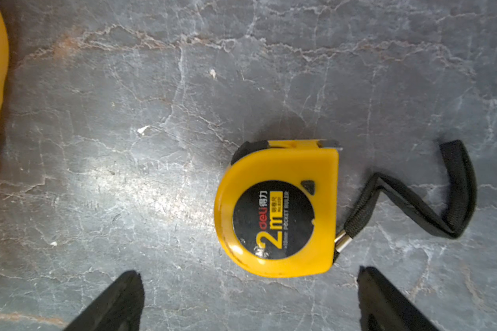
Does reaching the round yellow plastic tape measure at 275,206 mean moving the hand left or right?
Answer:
right
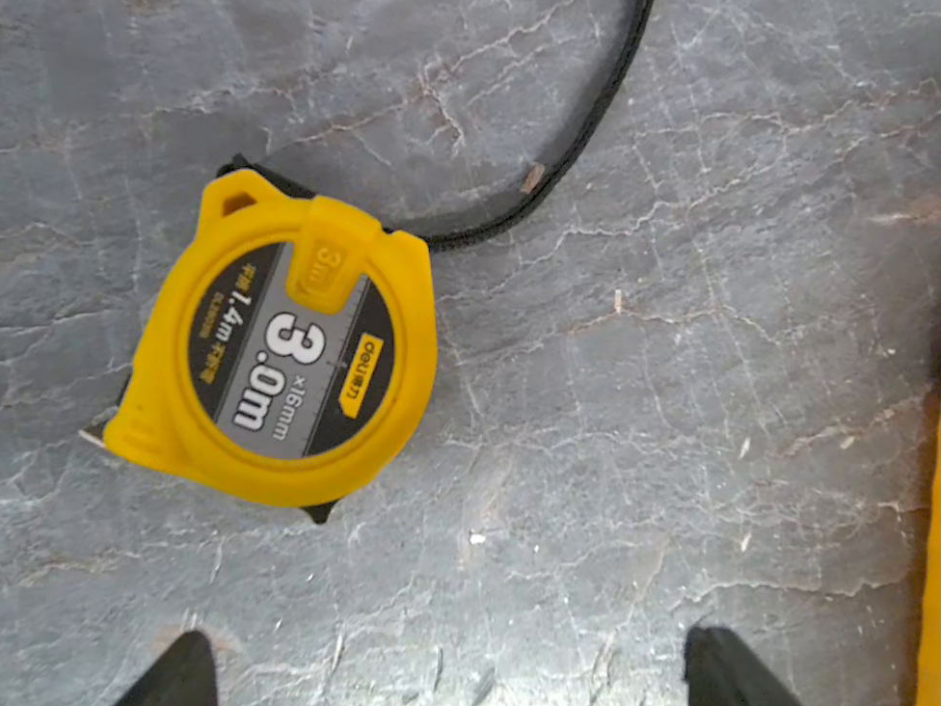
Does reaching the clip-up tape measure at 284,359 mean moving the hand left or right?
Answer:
left
